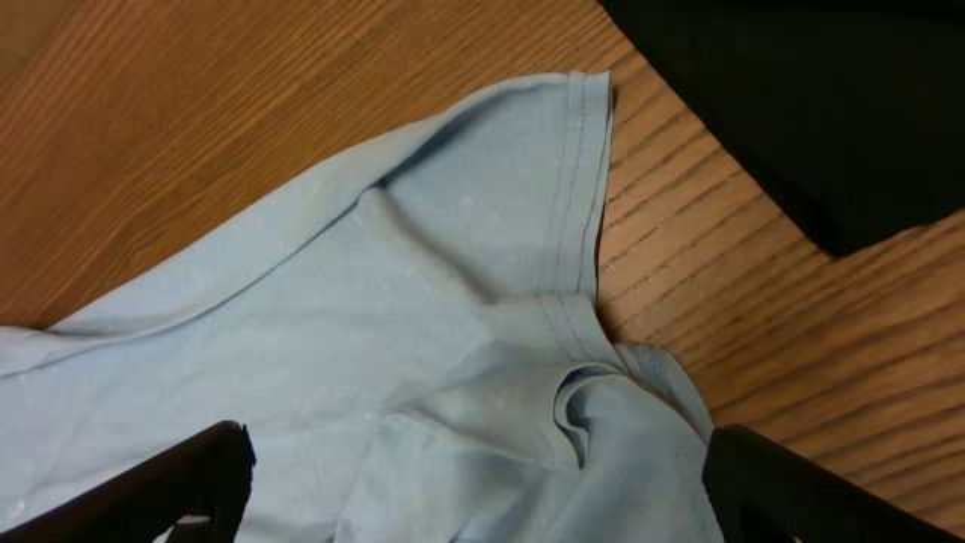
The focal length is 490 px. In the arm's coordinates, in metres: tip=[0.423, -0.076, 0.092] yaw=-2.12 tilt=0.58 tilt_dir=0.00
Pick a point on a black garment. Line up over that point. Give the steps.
Black garment: pixel (819, 83)
Spot straight below the gripper: (556, 379)
Offset right in the image ≈ 0.087 m
Offset up in the image ≈ 0.101 m
Image right, in the arm's axes = (cos(yaw), sin(yaw)) = (cos(-2.12), sin(-2.12)) = (-0.522, -0.853)
Image up, in the arm's axes = (-sin(yaw), cos(yaw)) = (0.853, -0.522)
Move = offset right · image right + offset up · image up = 0.087 · (-0.522, -0.853) + 0.101 · (0.853, -0.522) = (0.041, -0.127) m
Target = tip + move = (0.423, -0.076) + (0.041, -0.127) = (0.464, -0.203) m
Distance to move = √(0.041² + (-0.127)²) = 0.133 m
Lined up to begin with (within 0.02 m)? 0.133 ≥ 0.02, so no
